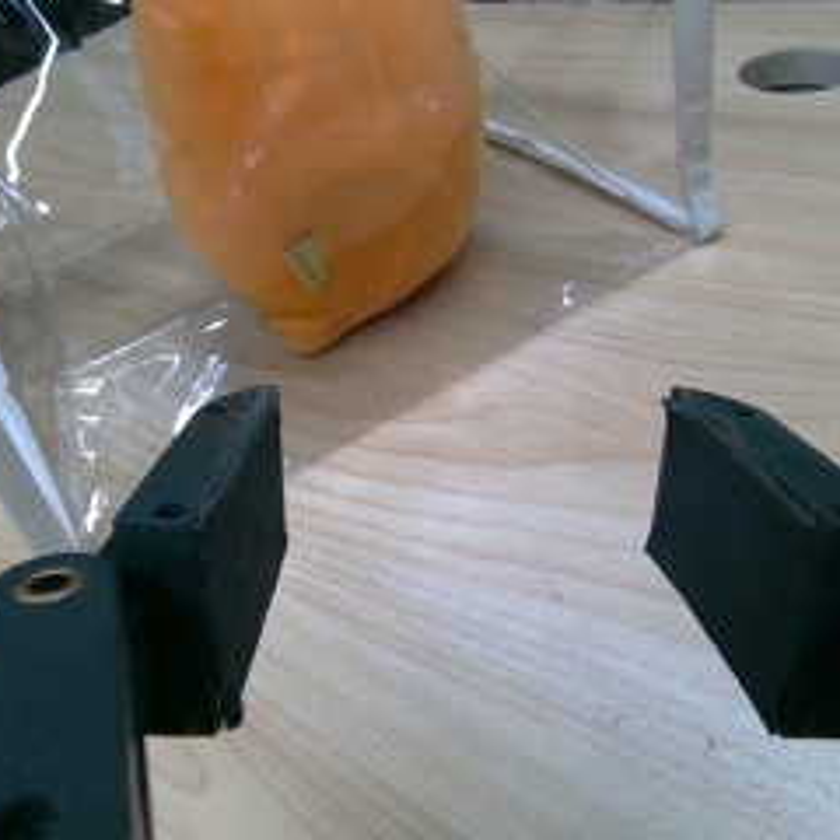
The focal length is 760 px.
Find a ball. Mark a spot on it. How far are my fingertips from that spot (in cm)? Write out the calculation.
Where the fingertips would meet: at (468, 464), depth ≈ 11.2 cm
Ball: at (306, 148), depth ≈ 21.0 cm
Forward = object depth - fingertip depth = 21.0 - 11.2 = 9.8 cm
Right of the fingertips ≈ -3.7 cm
Down from the fingertips ≈ -8.1 cm
Straight-line distance = sqrt(forward^2 + right^2 + down^2) = sqrt(9.8^2 + (-3.7)^2 + (-8.1)^2) = 13.2 cm
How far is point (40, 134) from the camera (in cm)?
48.8
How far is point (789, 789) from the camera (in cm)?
14.7
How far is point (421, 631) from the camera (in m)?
0.187
